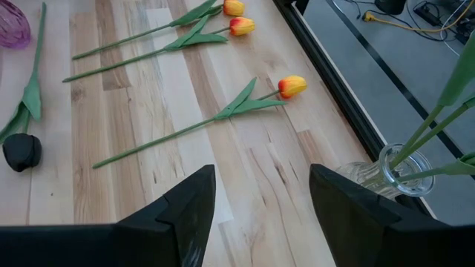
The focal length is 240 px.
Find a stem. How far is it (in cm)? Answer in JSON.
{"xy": [130, 38], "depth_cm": 41.6}
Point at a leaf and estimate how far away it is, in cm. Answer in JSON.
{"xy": [198, 13], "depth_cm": 45.6}
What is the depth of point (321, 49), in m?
0.452
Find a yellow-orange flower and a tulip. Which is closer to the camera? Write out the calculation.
Yellow-orange flower: pixel (292, 84), depth ~ 37.8 cm
Tulip: pixel (236, 12), depth ~ 47.5 cm
Compare the depths: 37.8 < 47.5
Closer to the camera: yellow-orange flower
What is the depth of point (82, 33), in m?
0.409
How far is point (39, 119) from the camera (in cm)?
32.3
